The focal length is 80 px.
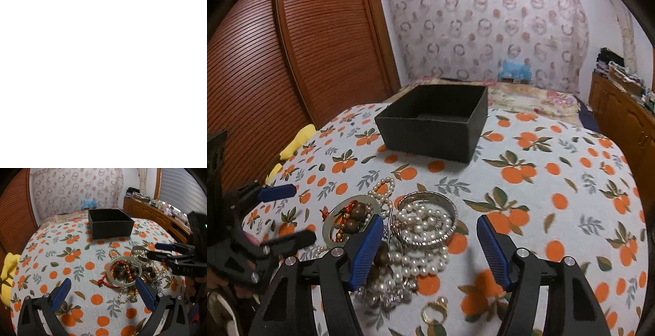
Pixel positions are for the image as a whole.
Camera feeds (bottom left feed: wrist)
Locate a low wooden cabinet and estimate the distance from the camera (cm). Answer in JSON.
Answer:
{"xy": [155, 215], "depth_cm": 110.1}

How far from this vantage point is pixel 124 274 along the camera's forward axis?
14.7cm

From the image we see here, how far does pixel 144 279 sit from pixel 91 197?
84.89 inches

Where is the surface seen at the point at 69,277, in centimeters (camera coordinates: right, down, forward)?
(-7.1, 4.3, 15.0)

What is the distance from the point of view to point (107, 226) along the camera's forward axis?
205 mm

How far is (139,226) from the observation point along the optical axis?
31.1 cm

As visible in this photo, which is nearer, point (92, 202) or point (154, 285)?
point (154, 285)

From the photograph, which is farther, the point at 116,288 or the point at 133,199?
the point at 133,199

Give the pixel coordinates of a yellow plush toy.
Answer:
[7, 275]

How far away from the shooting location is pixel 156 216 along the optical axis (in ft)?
3.522

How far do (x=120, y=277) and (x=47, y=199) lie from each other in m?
2.257

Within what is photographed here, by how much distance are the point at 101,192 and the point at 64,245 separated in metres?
2.080

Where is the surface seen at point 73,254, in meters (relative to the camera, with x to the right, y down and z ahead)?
(-0.076, -0.005, 0.192)

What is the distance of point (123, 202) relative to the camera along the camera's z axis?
1883 millimetres

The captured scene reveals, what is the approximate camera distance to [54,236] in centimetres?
24.2

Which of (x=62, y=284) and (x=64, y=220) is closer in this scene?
(x=62, y=284)

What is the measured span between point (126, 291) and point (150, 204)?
1939 mm

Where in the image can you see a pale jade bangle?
[124,270]

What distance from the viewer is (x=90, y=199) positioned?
1635 mm

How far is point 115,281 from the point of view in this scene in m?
0.133
